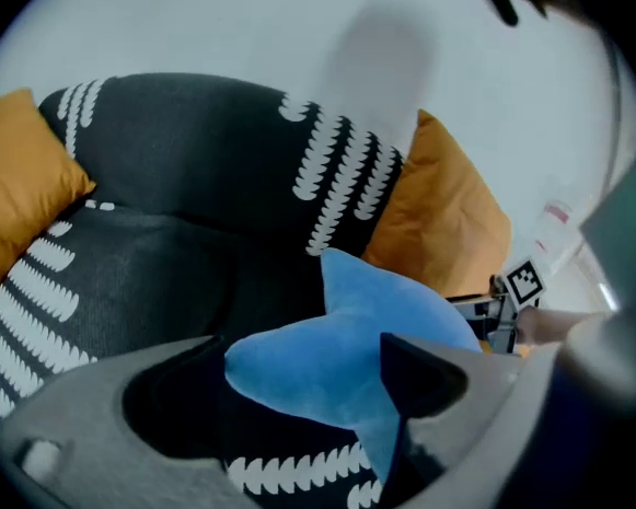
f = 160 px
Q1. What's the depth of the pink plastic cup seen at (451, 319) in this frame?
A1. I can't answer that: there isn't a pink plastic cup in the photo.

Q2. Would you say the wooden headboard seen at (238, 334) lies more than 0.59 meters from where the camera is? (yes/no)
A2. I can't tell, because I don't see any wooden headboard.

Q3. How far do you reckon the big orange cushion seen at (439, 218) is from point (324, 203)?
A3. roughly 0.211 meters

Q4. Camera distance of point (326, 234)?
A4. roughly 0.352 meters

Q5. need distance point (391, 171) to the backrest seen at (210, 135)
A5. roughly 0.350 meters

